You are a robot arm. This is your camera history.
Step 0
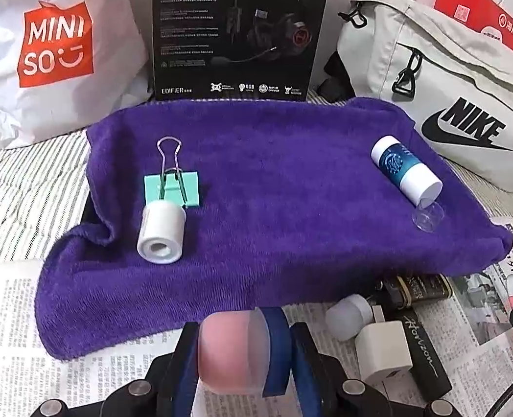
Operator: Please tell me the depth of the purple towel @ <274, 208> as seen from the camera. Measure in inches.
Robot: 9.3
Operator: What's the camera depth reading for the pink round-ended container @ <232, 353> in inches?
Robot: 3.8
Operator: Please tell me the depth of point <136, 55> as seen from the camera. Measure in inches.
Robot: 12.2
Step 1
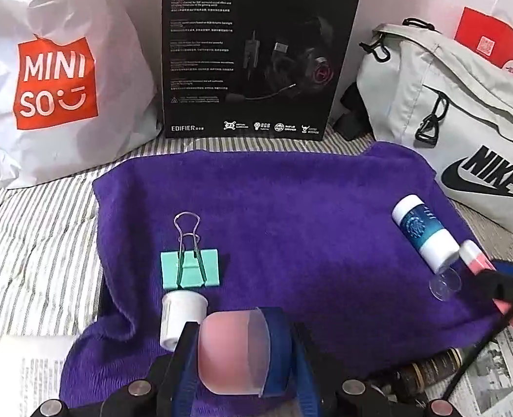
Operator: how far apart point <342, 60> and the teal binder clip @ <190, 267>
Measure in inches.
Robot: 11.5
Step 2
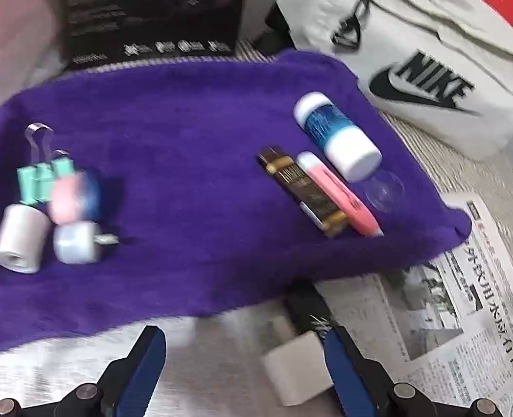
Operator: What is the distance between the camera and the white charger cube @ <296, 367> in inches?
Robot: 4.8
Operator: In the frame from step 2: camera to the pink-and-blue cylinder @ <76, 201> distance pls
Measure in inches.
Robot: 6.1
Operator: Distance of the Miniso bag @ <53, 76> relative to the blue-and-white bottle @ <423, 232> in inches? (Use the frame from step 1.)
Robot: 14.0
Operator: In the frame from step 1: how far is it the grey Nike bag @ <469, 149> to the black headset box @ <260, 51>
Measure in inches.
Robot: 10.6
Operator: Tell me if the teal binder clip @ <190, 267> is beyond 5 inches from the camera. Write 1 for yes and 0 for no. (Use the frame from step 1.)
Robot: 1
